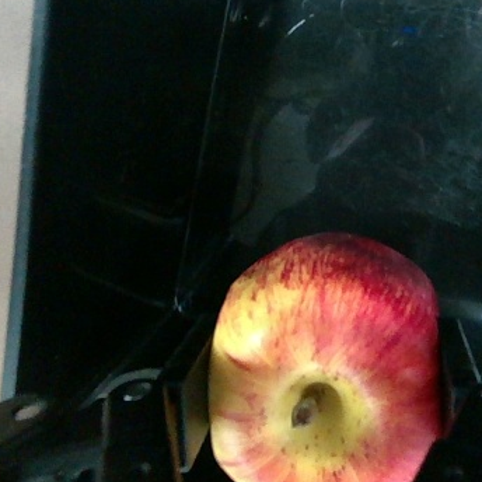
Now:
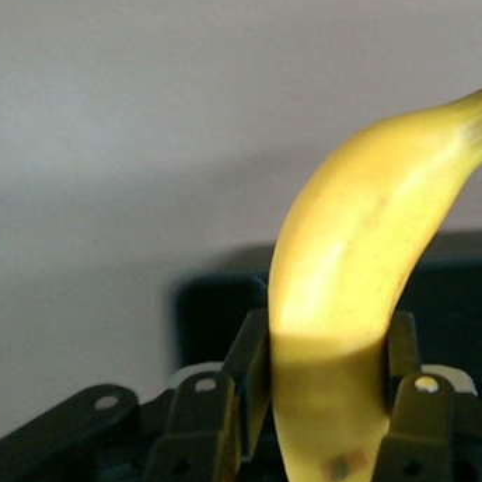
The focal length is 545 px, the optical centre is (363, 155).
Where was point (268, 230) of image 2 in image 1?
out of view
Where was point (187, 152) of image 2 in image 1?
out of view
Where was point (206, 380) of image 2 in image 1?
on the gripper
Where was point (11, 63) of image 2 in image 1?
out of view
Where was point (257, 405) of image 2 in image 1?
on the gripper
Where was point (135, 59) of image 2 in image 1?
out of view
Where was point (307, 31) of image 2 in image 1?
out of view
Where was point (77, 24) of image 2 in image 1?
out of view
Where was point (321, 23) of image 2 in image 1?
out of view
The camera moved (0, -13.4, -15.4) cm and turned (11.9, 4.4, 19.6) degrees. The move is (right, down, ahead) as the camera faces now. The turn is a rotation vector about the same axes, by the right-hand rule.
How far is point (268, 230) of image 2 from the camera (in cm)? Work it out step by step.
Same point in image 1: out of view, so can't triangulate
Depth by eye ≈ 36.5 cm
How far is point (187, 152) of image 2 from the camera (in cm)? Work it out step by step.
Same point in image 1: out of view, so can't triangulate
Depth by eye ≈ 36.1 cm
